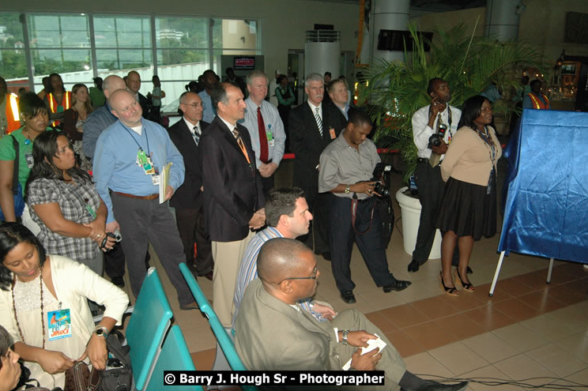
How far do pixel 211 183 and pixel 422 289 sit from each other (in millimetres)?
2275

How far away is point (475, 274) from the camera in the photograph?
14.2 feet

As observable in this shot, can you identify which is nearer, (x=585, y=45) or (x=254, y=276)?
(x=254, y=276)

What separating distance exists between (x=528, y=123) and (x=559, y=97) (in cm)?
1243

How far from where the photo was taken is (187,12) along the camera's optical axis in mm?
15132

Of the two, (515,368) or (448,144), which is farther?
(448,144)

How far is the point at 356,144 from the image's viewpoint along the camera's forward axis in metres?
3.54

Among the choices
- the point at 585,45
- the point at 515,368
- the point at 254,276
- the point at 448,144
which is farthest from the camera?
the point at 585,45

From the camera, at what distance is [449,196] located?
12.3ft

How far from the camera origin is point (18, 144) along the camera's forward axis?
10.3 feet

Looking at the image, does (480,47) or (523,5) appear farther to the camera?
(523,5)

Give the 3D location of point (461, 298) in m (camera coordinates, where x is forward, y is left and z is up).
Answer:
(3.84, -1.50, -0.93)

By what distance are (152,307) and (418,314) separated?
244 cm

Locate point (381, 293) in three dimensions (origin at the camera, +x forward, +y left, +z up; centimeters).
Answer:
(395, -81, -90)

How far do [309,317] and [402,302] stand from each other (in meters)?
2.06

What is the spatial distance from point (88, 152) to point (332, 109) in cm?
242

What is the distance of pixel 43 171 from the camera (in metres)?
2.65

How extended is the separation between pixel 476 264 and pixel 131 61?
1439 centimetres

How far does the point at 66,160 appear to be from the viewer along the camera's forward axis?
105 inches

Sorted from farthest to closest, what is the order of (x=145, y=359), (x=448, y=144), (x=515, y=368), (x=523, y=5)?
(x=523, y=5)
(x=448, y=144)
(x=515, y=368)
(x=145, y=359)

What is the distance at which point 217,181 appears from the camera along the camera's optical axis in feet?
9.66

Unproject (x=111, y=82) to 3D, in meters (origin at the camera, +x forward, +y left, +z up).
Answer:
(4.01, 1.71, 1.06)

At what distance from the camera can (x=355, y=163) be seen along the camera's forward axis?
3.54 meters
